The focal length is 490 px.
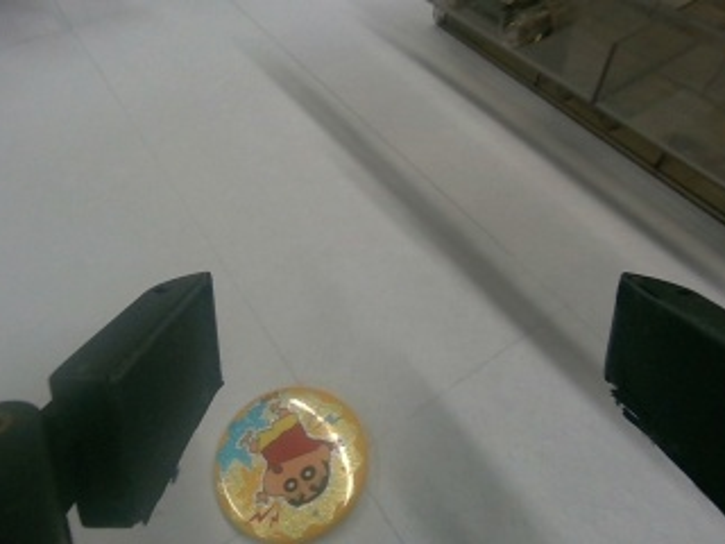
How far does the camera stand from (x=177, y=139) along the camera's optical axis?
232 mm

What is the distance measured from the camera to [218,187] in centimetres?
21.3

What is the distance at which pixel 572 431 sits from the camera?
0.15 metres

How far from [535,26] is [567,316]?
0.310 feet

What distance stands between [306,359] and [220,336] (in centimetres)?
3.2

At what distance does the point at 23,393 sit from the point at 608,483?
183 millimetres

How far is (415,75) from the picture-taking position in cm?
25.7

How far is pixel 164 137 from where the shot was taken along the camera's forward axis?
233 millimetres

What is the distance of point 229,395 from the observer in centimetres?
15.8

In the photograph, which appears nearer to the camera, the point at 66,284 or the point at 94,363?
the point at 94,363

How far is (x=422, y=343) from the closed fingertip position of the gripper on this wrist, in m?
0.06

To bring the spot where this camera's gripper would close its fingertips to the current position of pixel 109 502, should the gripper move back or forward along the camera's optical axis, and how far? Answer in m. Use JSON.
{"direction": "back", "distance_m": 0.046}

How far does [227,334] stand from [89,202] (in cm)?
9.4

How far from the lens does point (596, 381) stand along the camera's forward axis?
15.7cm

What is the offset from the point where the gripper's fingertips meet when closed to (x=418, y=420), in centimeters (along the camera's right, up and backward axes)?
(0.7, -3.9, -3.9)

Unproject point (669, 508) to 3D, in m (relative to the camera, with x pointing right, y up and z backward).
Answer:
(0.086, -0.066, -0.135)

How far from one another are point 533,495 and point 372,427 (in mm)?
50

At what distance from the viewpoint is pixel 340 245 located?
0.631ft

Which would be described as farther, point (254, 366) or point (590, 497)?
point (254, 366)

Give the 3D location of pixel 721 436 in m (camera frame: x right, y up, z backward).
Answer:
(0.052, -0.024, -0.069)

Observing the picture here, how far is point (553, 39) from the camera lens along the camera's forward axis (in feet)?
0.43

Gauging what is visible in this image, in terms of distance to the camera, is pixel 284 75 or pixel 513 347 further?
pixel 284 75

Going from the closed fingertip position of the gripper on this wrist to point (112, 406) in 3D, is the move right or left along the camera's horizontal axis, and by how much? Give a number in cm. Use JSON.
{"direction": "left", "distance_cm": 4.2}

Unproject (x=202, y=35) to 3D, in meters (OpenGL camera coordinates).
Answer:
(-0.092, 0.137, -0.285)

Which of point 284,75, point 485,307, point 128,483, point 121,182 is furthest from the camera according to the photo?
point 284,75

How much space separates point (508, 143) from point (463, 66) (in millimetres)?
63

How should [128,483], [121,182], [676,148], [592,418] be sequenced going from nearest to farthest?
[128,483]
[676,148]
[592,418]
[121,182]
